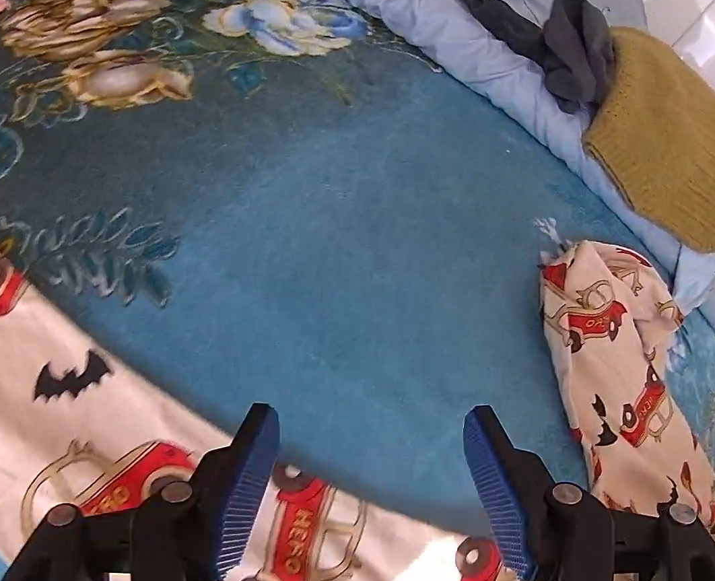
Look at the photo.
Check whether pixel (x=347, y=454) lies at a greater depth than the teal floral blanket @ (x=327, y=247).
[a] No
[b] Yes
[a] No
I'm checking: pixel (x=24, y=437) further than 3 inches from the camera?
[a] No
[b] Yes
[b] Yes
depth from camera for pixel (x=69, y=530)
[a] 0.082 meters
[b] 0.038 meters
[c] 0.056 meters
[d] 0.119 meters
[c] 0.056 meters
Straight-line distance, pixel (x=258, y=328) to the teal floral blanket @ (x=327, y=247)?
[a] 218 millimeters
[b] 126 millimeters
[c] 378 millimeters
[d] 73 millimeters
[d] 73 millimeters
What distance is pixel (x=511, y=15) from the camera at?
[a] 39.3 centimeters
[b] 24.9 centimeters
[a] 39.3 centimeters
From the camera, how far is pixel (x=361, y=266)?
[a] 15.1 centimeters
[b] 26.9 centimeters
[b] 26.9 centimeters
